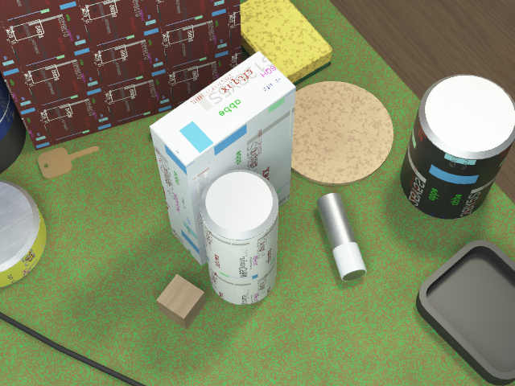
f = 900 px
| Euclidean the spot at (47, 75)–the coaster near (339, 133) | 25.1cm |
| the can near (241, 235) ↔ the tray near (475, 309) distance | 22.2cm |
| 3D dist the block near (181, 301) to the spot at (419, 182) | 20.9cm |
| measured depth of the tray near (475, 309) | 70.7cm |
| the coaster near (339, 133) depth | 77.9cm |
| camera-nearest of the block near (181, 301) and the can near (241, 235) | the can |
| distance to the spot at (259, 26) minus distance to the spot at (47, 75) | 11.1cm |
